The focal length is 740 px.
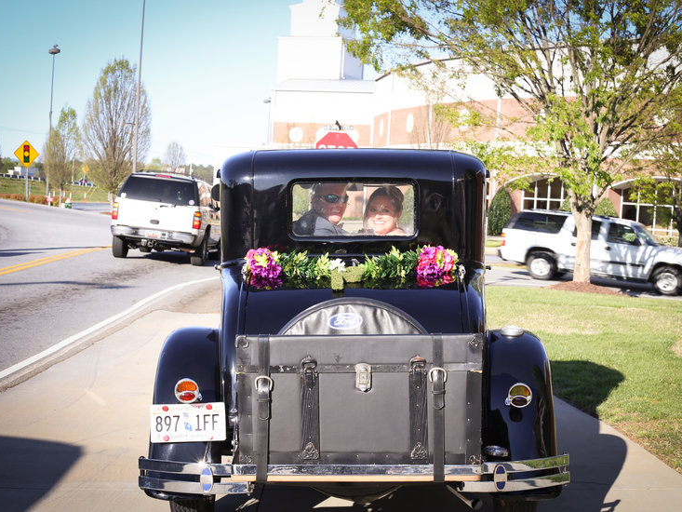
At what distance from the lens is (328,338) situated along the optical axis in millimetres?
3299

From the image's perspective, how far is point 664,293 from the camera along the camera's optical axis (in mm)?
19327

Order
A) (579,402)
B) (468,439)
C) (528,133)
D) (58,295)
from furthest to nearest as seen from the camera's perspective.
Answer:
(528,133)
(58,295)
(579,402)
(468,439)

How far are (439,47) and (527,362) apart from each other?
1372 cm

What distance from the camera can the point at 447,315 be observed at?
156 inches

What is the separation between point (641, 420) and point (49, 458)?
4844 mm

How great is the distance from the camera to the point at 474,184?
4833 mm

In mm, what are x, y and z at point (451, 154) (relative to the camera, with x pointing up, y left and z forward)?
(675, -734, 4891)

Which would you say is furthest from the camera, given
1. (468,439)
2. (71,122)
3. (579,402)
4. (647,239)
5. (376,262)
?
(71,122)

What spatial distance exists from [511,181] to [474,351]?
1487 centimetres

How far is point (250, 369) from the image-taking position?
10.8ft

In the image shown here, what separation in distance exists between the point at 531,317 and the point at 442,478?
9.11 metres

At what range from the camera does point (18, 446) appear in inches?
212

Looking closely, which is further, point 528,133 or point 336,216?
point 528,133

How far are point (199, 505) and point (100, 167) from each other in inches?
1810

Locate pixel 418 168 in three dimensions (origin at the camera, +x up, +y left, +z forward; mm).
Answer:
(570, -501, 4791)

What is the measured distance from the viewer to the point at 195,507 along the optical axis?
13.0 ft

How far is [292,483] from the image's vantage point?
3.40 metres

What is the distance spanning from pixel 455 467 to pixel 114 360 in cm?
584

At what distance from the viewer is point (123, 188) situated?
1844 centimetres

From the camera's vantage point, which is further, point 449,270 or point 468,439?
point 449,270

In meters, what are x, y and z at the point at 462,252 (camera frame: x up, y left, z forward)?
(0.02, -0.78, 4.72)
